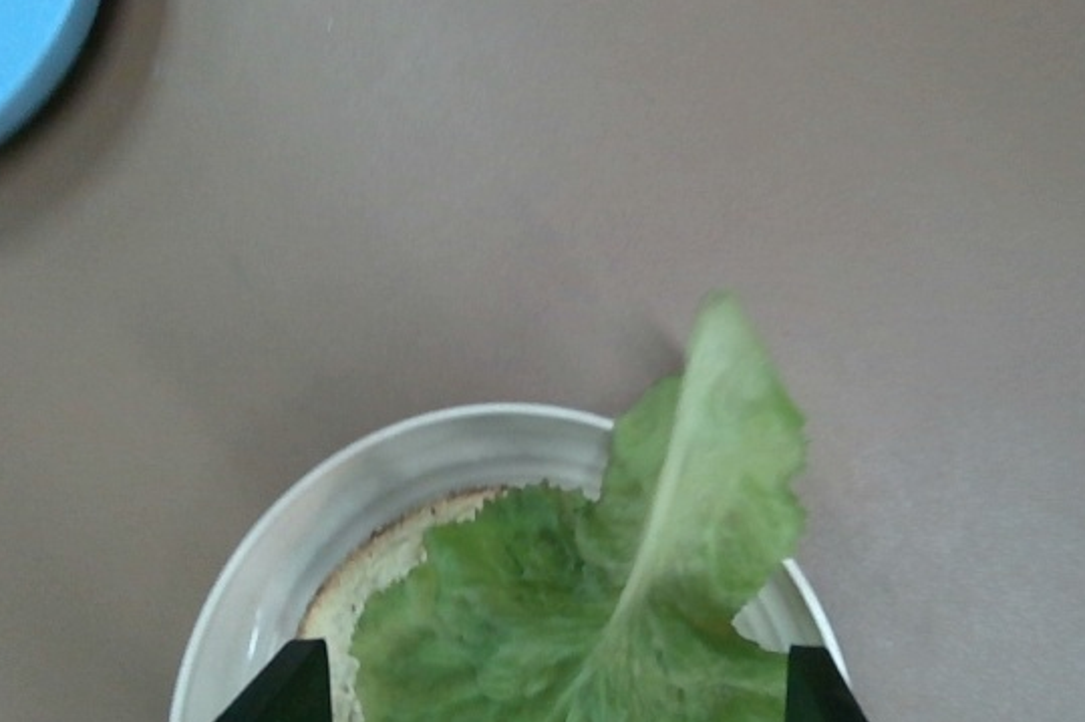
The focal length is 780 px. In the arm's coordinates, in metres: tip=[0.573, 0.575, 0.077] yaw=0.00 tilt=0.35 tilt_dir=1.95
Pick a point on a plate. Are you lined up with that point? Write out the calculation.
Plate: at (403, 467)
Going straight down, the gripper lands at: (587, 648)
Gap right in the picture ~ -0.062 m
Gap up in the picture ~ 0.049 m
Picture right, in the arm's axes = (cos(yaw), sin(yaw)) = (cos(0.00), sin(0.00)) = (1.000, 0.000)
Picture up, in the arm's axes = (-sin(yaw), cos(yaw)) = (0.000, 1.000)
Move = gap right * picture right + gap up * picture up = -0.062 * (1.000, 0.000) + 0.049 * (0.000, 1.000) = (-0.062, 0.049) m
New position = tip + move = (0.573, 0.575) + (-0.062, 0.049) = (0.511, 0.624) m
Length of the move = sqrt((-0.062)**2 + 0.049**2) = 0.079 m
Lined up (within 0.02 m)? 0.079 >= 0.02, so no
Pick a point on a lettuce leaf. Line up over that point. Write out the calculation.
Lettuce leaf: at (564, 694)
Going straight down, the gripper lands at: (587, 648)
Gap right in the picture ~ -0.006 m
Gap up in the picture ~ -0.011 m
Picture right, in the arm's axes = (cos(yaw), sin(yaw)) = (cos(0.00), sin(0.00)) = (1.000, 0.000)
Picture up, in the arm's axes = (-sin(yaw), cos(yaw)) = (0.000, 1.000)
Move = gap right * picture right + gap up * picture up = -0.006 * (1.000, 0.000) + (-0.011) * (0.000, 1.000) = (-0.006, -0.011) m
New position = tip + move = (0.573, 0.575) + (-0.006, -0.011) = (0.567, 0.564) m
Length of the move = sqrt((-0.006)**2 + (-0.011)**2) = 0.013 m
Lined up to begin with (within 0.02 m)? 0.013 < 0.02, so yes
